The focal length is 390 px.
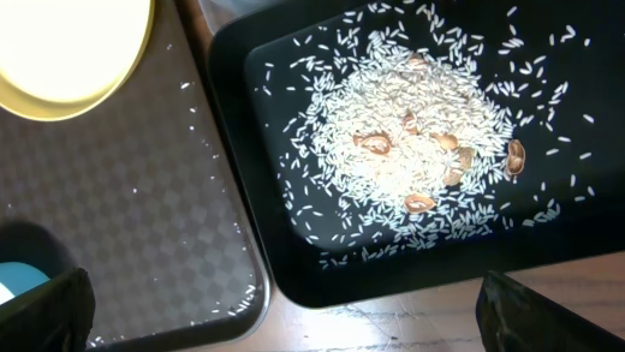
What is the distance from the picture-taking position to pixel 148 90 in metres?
0.285

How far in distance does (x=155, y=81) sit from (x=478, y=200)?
0.242 meters

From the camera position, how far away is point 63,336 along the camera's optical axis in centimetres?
8.1

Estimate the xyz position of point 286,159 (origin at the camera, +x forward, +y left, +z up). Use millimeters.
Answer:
(277, 19, 12)

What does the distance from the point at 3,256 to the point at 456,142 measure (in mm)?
392

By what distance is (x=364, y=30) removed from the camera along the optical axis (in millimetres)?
254

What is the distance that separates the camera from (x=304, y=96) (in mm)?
267

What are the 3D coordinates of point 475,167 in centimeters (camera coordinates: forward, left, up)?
(25.5, -10.2, 0.6)

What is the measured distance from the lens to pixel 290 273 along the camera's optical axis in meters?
0.269

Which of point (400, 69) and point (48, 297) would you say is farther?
point (400, 69)

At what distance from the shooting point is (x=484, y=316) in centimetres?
9.8

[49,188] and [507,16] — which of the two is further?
[49,188]

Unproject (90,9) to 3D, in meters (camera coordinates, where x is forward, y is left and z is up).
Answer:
(0.283, 0.172, 0.129)

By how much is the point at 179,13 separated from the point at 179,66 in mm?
38

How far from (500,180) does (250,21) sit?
0.614 ft

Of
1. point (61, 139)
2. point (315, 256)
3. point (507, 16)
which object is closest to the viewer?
point (507, 16)

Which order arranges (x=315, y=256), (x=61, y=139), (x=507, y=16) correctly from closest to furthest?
(x=507, y=16), (x=315, y=256), (x=61, y=139)

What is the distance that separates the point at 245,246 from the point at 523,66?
21.8 cm

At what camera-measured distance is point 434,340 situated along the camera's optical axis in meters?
0.281

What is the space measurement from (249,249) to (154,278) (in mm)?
89

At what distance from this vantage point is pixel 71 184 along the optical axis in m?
0.310

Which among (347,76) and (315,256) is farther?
(315,256)

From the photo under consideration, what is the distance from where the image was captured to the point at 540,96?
0.243 metres
